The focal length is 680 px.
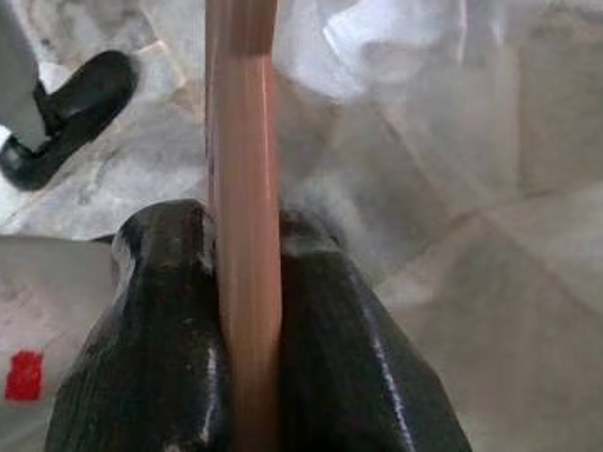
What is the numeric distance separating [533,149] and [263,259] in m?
0.712

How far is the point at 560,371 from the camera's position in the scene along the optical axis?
71.3cm

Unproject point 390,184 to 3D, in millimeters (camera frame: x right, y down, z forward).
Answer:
(91, -43, 724)

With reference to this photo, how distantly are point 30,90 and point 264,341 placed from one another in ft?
1.827

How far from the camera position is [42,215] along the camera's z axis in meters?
0.723

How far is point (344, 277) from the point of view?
70 mm

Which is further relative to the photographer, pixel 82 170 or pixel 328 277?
pixel 82 170

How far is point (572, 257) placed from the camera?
2.369 feet

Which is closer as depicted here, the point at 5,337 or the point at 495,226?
the point at 5,337

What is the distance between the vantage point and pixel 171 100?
0.727 meters

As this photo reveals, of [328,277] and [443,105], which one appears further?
[443,105]

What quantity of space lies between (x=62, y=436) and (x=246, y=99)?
0.120 ft

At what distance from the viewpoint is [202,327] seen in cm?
6.4

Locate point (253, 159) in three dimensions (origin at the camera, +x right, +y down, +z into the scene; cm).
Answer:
(-0.5, -0.7, 6.8)

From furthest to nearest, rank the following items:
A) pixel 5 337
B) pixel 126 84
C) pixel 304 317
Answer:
pixel 126 84 → pixel 5 337 → pixel 304 317

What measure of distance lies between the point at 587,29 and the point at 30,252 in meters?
0.683

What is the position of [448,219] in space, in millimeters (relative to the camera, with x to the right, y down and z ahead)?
(150, -7, 723)

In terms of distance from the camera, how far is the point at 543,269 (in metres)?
0.721

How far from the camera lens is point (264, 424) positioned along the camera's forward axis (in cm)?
6.3

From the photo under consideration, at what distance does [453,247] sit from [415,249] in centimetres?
3.9

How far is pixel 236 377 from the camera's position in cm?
6.4

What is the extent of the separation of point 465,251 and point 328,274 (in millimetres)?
671

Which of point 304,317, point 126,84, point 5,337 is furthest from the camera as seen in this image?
point 126,84
